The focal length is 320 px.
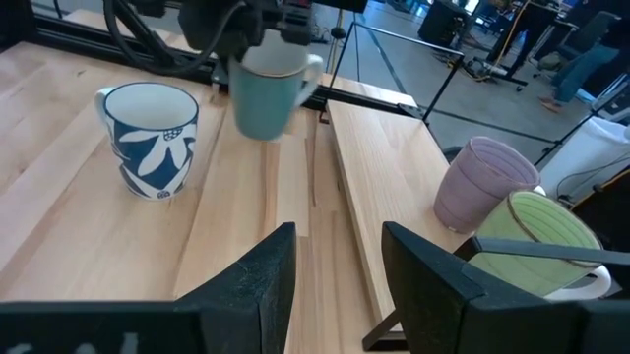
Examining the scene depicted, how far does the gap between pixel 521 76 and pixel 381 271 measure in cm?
492.1

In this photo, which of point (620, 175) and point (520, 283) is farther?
point (620, 175)

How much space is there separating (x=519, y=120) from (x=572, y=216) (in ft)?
12.059

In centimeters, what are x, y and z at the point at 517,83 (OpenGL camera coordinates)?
(262.1, 122.9, -405.0)

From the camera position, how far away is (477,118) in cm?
306.8

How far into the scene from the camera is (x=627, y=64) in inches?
146.84

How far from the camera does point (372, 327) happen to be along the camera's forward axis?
0.328 m

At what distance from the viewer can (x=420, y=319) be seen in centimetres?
7.7

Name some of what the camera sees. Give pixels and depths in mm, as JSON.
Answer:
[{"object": "teal mug", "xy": [263, 93], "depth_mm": 365}]

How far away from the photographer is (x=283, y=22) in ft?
1.057

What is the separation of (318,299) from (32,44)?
598mm

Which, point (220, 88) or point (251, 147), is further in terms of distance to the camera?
point (220, 88)

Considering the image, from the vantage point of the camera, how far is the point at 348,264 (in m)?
0.378

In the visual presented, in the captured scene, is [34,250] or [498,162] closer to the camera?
[34,250]

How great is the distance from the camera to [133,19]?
498mm

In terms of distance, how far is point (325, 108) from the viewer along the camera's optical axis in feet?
2.017

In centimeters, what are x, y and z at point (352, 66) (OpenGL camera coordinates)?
(39.5, 111.3, -314.8)

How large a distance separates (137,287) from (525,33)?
15.564 ft
